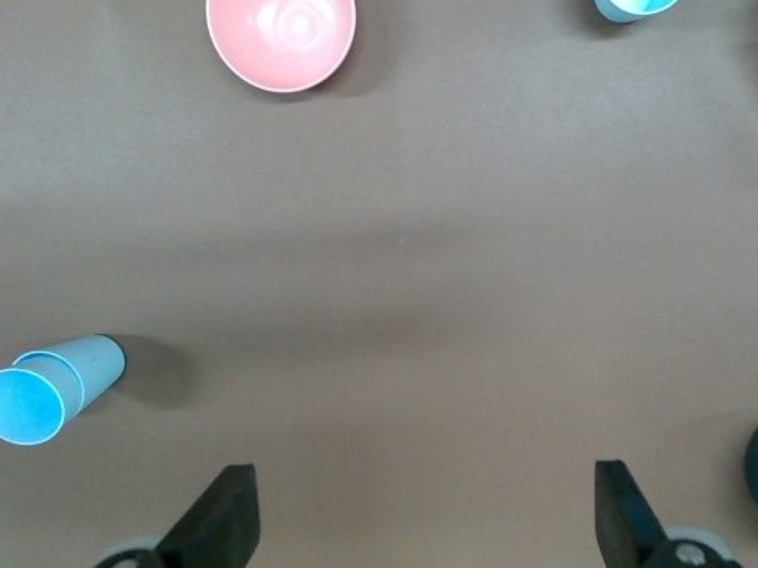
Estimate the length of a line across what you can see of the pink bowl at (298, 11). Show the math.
Real span ≈ 13.4 cm
Edge pixels: (206, 11), (355, 11)
Apparent span = 355 − 206 = 149 px
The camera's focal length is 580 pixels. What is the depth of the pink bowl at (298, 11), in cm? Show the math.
Depth = focal length × real span ÷ apparent span = 580 × 13.4 ÷ 149 = 52.2 cm
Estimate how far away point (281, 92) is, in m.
0.56
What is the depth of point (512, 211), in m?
0.58
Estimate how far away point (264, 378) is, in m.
0.63
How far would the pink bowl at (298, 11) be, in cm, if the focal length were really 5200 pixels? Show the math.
Depth = focal length × real span ÷ apparent span = 5200 × 13.4 ÷ 149 = 467.7 cm
